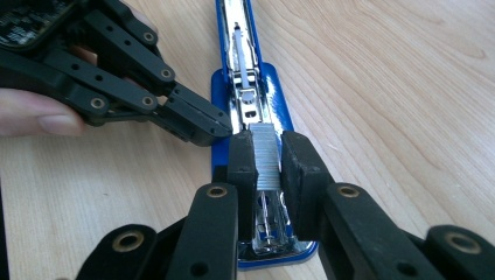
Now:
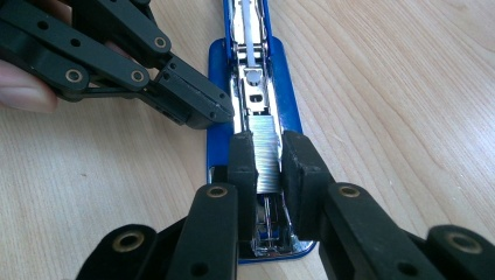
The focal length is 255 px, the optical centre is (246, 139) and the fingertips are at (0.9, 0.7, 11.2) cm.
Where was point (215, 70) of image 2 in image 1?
[216, 96]
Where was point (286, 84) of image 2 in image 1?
[280, 102]
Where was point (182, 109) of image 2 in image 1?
[187, 127]
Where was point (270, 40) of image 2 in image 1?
[261, 64]
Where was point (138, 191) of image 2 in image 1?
[152, 206]
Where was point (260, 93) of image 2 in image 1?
[254, 109]
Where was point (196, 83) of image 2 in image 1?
[198, 104]
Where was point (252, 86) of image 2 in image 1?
[247, 105]
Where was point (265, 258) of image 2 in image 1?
[267, 259]
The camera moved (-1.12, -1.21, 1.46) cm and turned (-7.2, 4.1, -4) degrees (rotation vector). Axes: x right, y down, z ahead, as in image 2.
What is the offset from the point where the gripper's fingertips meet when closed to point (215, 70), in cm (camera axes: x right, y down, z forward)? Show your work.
In image 1: (216, 96)
Lens distortion: small
Without the rotation = (216, 96) rotated by (7.2, -4.1, 4) degrees = (200, 59)
Shift in x = 200 - 215 = -15 px
Pixels from centre = 200 - 246 = -46 px
Depth = (focal length * move right - pixels from centre * move ahead) / shift = (255 * (-1.12) - (-46) * 1.46) / (-15) = (-285.6 - (-67.16)) / (-15) = -218.44 / (-15) = 14.6 cm
Right of the camera = (x - centre x) * depth / focal length = (215 - 246) * 14.6 / 255 = -1.8 cm
Down from the camera = (y - centre y) * depth / focal length = (70 - 139) * 14.6 / 255 = -4.0 cm
From the fingertips = (right, down, depth) - fingertips = (-1.8, -4.0, 14.6) - (0.9, 0.7, 11.2) = (-2.7, -4.7, 3.4) cm
If I closed now, would that point be between the fingertips? no
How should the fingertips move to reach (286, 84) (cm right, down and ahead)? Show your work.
In image 1: (280, 102)
Lens distortion: small
Without the rotation = (280, 102) rotated by (7.2, -4.1, 4) degrees = (266, 71)
Shift in x = 266 - 286 = -20 px
Pixels from centre = 266 - 246 = 20 px
Depth = (focal length * move right - pixels from centre * move ahead) / shift = (255 * (-1.12) - 20 * 1.46) / (-20) = (-285.6 - 29.2) / (-20) = -314.8 / (-20) = 15.7 cm
Right of the camera = (x - centre x) * depth / focal length = (286 - 246) * 15.7 / 255 = 2.5 cm
Down from the camera = (y - centre y) * depth / focal length = (84 - 139) * 15.7 / 255 = -3.4 cm
From the fingertips = (right, down, depth) - fingertips = (2.5, -3.4, 15.7) - (0.9, 0.7, 11.2) = (1.6, -4.1, 4.5) cm
If I closed now, would that point be between the fingertips? no
